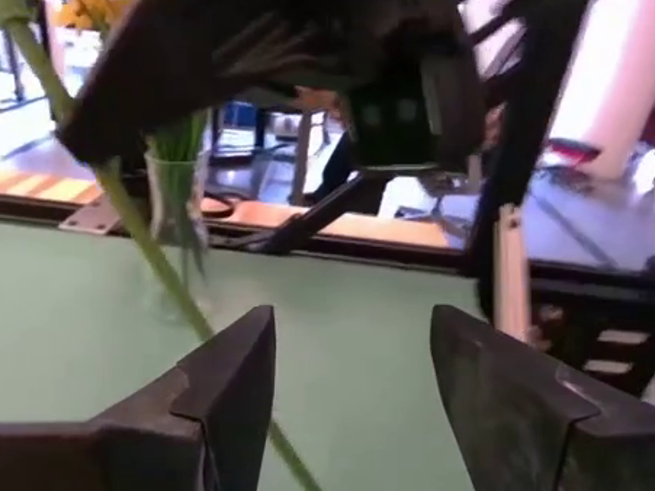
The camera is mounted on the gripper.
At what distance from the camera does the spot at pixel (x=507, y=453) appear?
approximately 0.074 meters

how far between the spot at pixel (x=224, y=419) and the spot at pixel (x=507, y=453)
approximately 0.044 meters

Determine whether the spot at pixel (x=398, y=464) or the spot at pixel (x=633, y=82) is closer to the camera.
the spot at pixel (x=398, y=464)

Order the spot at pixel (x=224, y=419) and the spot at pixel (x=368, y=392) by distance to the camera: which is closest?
the spot at pixel (x=224, y=419)

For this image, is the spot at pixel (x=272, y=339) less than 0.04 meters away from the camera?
nope

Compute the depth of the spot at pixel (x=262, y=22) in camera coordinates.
approximately 0.119 meters

